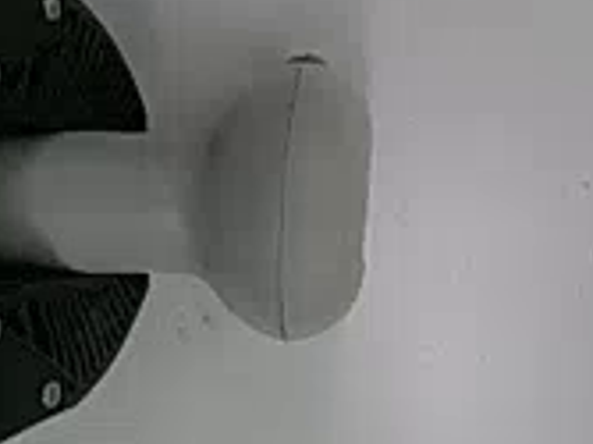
**Question:** Estimate depth: the point at <466, 360>. Tell me briefly.
**Answer:** I'd say 29.2 cm.

**Question:** From the camera, how far is the point at <175, 417>? Tell me briefly.
**Answer:** That's 24.8 cm.

**Question:** camera to the point at <427, 278> distance pls
Tell me briefly.
**Answer:** 27.5 cm or so.

**Question:** How far is the point at <175, 417> from the point at <243, 353>? Tell me briefly.
**Answer:** Around 2.8 cm, point to point.

**Question:** the camera and the point at <495, 431> less than 56 cm apart? Answer yes or no.
**Answer:** yes

**Question:** what is distance of the point at <442, 356> to the camera
Tell me briefly.
**Answer:** About 28.7 cm.

